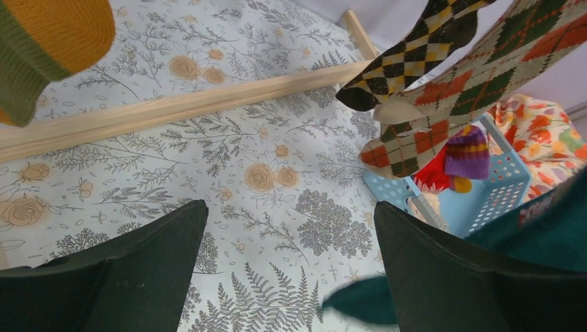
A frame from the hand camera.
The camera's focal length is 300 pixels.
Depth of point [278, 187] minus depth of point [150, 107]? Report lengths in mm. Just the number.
85
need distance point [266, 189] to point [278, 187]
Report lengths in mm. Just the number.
18
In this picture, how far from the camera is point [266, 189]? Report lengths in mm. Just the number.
392
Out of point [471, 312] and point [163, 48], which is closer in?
point [471, 312]
